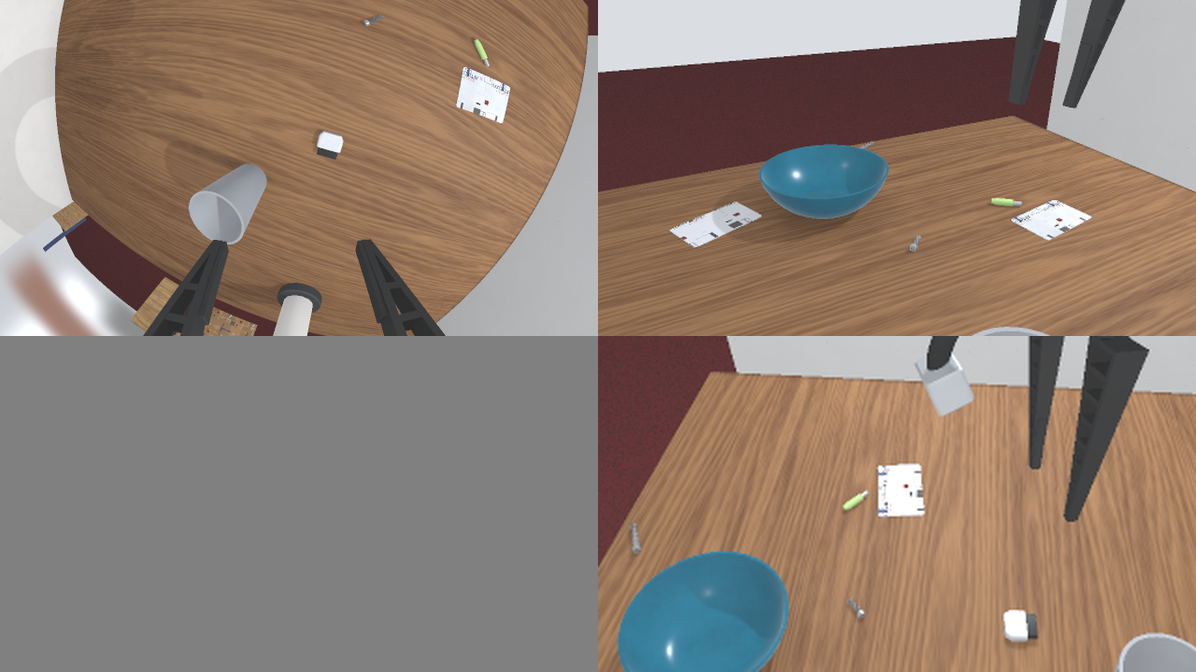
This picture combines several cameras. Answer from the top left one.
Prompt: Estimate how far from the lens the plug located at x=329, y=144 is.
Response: about 27.5 centimetres

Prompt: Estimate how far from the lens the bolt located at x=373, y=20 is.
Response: about 21.1 centimetres

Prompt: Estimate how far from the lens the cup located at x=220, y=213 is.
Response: about 27.9 centimetres

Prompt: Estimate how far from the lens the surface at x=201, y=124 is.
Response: about 31.1 centimetres

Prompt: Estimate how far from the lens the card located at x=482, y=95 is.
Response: about 21.4 centimetres

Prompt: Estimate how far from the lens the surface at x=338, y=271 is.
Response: about 36.5 centimetres

